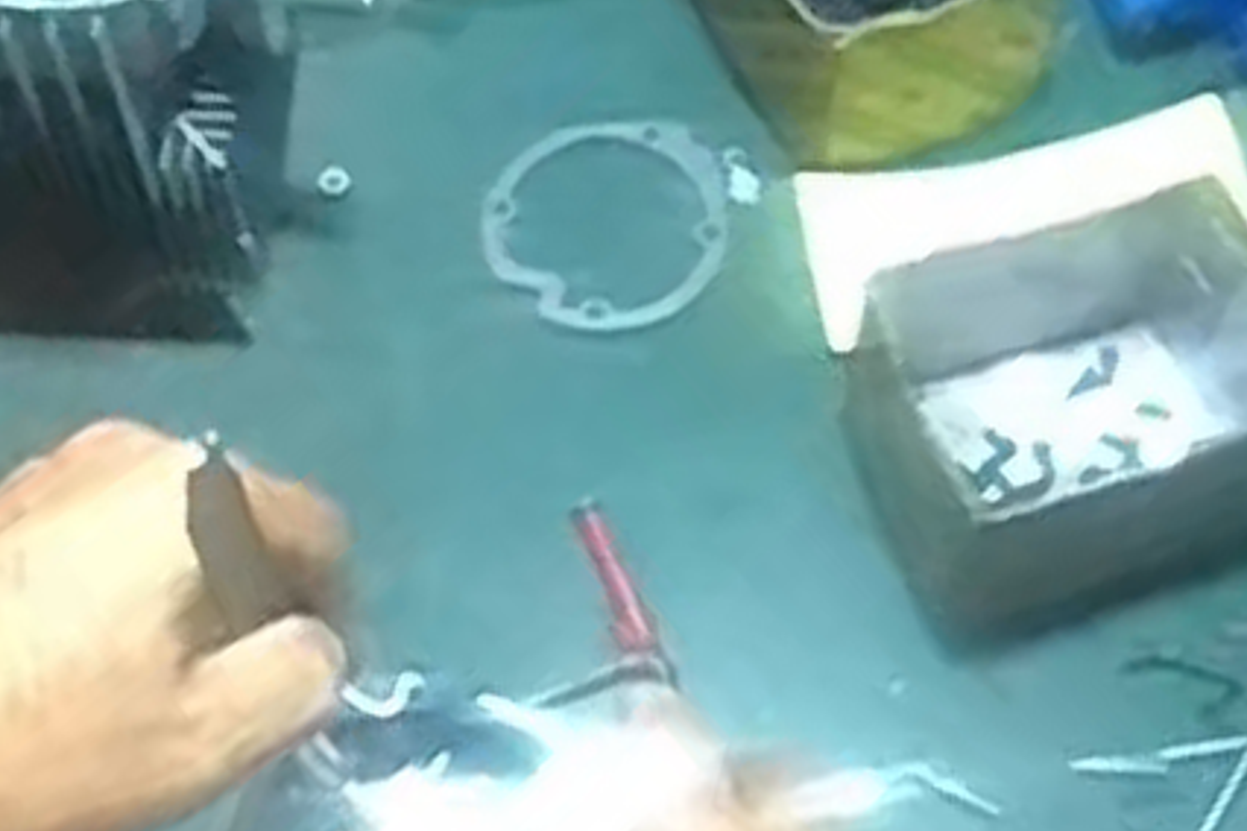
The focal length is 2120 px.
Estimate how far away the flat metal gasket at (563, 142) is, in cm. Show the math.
Edge pixels: (478, 227), (730, 227)
True size ≈ 10.4 cm
Size in pixels = 730 - 478 = 252 px
Depth = focal length × true size / size in pixels = 2120 × 10.4 / 252 = 87.5 cm
